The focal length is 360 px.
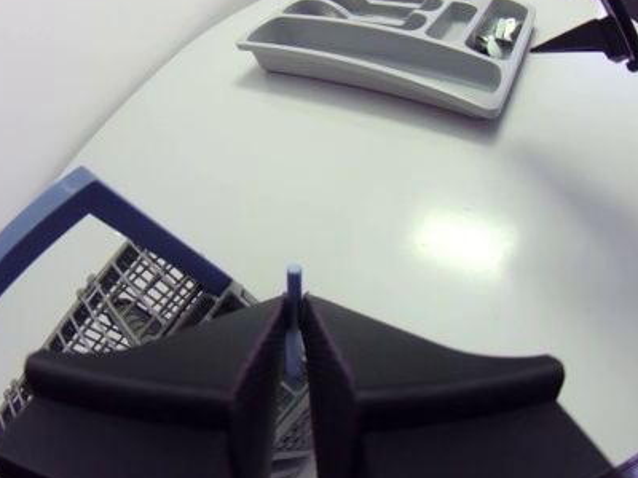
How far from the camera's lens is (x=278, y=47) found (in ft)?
1.335

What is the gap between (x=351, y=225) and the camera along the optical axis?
31.2 cm

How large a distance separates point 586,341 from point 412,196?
195mm

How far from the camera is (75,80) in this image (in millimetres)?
487

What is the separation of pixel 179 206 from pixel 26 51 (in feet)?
1.345

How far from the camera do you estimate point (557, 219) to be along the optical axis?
262 millimetres

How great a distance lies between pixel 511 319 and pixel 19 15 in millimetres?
744

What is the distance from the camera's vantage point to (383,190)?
32.3 centimetres

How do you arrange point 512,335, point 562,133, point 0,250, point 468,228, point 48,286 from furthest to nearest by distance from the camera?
point 48,286 → point 562,133 → point 468,228 → point 512,335 → point 0,250

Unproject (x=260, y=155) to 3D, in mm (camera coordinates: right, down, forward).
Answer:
(-64, -92, 388)

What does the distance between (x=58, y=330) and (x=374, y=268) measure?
0.234 meters

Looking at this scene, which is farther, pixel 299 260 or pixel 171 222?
pixel 171 222

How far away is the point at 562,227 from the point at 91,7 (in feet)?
2.462

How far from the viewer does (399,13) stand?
18.53 inches

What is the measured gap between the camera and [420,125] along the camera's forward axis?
0.354 metres

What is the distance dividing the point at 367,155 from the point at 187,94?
336 millimetres

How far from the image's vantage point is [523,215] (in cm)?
27.2

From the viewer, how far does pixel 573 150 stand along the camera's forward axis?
289mm

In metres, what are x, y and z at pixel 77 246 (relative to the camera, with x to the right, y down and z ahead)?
(-0.311, 0.015, 0.394)

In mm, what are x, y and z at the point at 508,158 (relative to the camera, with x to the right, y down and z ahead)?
(181, -73, 305)

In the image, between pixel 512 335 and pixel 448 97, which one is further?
pixel 448 97

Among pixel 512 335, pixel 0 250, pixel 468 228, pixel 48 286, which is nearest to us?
pixel 0 250
